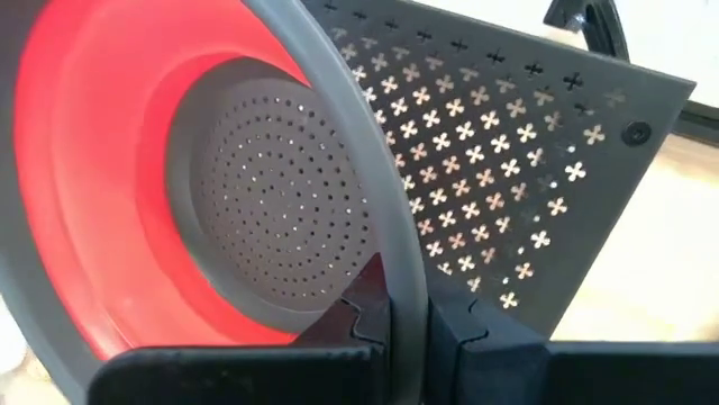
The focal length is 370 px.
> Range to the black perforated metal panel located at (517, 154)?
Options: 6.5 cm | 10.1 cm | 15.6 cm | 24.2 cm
15.6 cm
